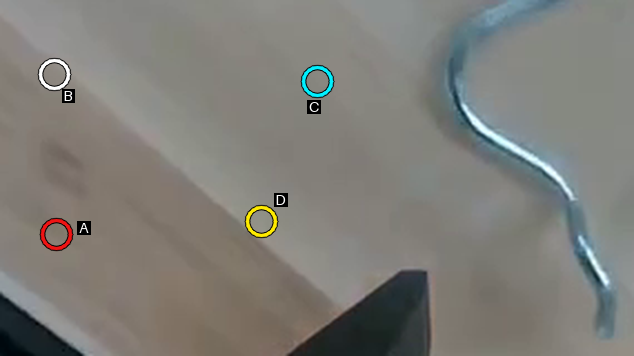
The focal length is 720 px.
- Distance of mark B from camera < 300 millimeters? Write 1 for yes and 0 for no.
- 1
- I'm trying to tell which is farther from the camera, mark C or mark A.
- Mark A
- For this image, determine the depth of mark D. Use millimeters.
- ~136 millimeters
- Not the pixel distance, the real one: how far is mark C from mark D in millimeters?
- ~30 millimeters
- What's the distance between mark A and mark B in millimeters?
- ~33 millimeters
